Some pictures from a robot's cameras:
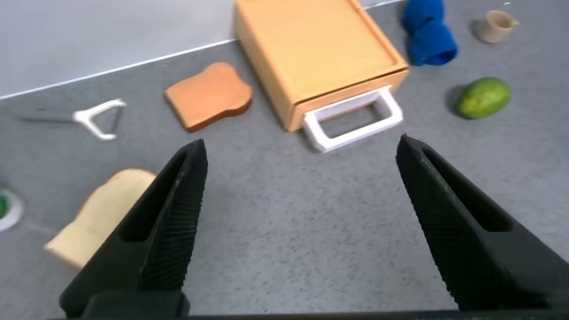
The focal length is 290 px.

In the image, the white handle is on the right.
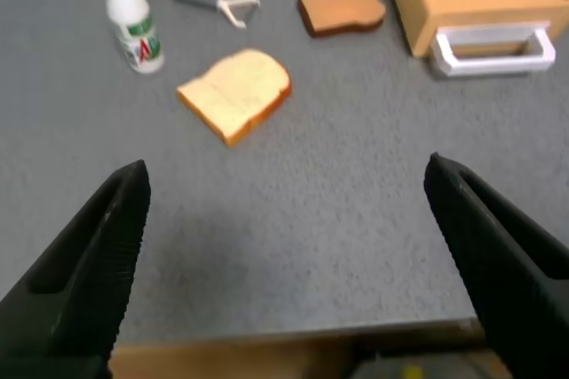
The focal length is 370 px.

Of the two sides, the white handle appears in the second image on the right.
